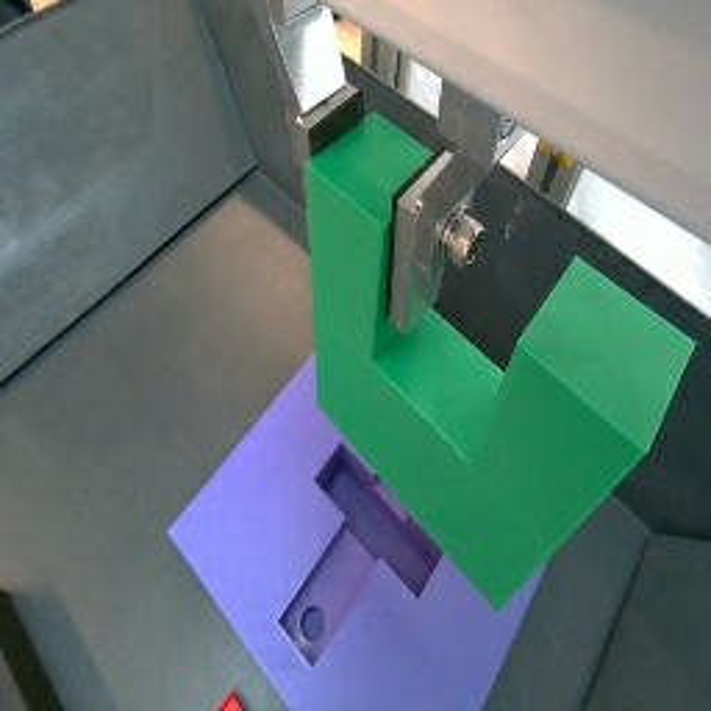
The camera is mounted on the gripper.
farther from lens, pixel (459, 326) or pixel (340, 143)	Pixel (459, 326).
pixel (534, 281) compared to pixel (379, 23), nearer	Pixel (379, 23).
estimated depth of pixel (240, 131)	22.1 inches.
